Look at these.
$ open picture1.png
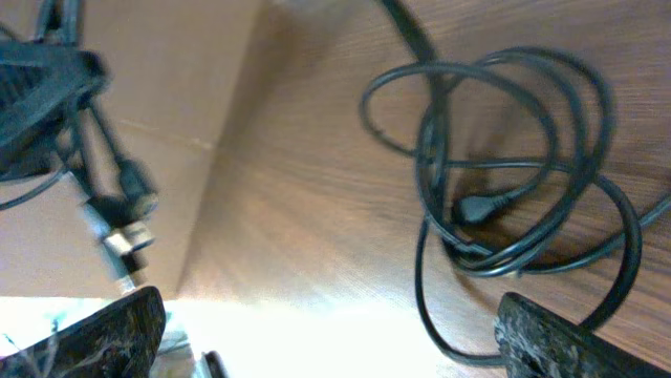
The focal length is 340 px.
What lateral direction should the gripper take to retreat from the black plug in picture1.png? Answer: left
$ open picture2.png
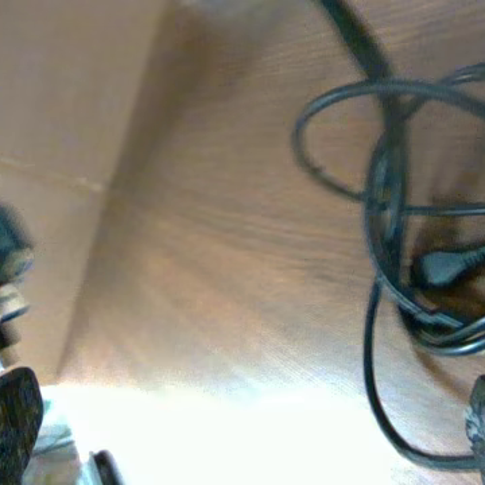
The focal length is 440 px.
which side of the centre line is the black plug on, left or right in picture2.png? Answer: right
